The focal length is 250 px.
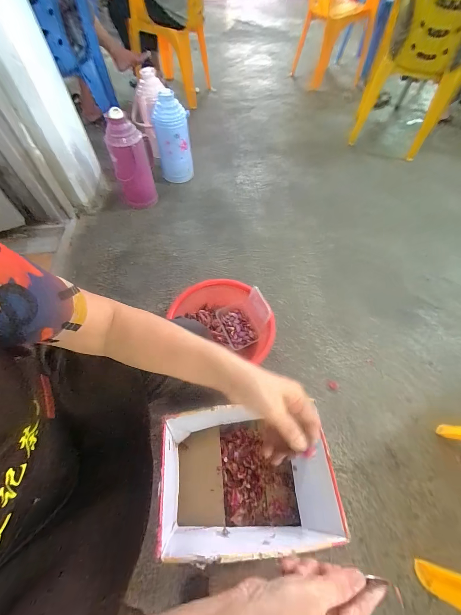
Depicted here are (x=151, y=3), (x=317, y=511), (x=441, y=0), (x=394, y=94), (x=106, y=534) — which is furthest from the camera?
(x=394, y=94)

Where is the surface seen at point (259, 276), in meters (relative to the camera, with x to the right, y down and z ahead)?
(0.120, -0.129, 1.036)

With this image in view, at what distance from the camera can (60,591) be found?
30.9 centimetres

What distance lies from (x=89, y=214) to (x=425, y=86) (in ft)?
8.406

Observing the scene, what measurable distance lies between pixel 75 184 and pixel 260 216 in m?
0.837

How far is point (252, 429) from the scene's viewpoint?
72.5cm

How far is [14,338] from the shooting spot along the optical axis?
0.827 feet

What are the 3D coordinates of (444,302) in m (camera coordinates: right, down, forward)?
(0.825, -0.018, 0.965)

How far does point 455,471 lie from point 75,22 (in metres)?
2.169

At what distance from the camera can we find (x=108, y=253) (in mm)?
1129

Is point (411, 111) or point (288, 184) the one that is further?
point (411, 111)

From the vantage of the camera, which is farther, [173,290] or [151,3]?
[151,3]

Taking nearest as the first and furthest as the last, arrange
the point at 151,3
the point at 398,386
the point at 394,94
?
the point at 398,386 < the point at 151,3 < the point at 394,94

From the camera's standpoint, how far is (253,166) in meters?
1.440

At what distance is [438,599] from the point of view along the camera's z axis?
57.4 cm

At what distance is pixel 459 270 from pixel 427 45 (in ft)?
3.445

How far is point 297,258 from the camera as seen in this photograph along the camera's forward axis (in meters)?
1.085

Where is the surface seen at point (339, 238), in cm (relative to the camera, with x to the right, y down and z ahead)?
(50.4, -32.0, 115.7)

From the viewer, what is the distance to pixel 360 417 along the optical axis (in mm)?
767

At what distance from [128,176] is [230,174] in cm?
52.9

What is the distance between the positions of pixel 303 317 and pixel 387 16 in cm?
213.9

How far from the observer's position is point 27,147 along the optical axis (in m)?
0.906

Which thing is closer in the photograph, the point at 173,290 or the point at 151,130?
the point at 173,290
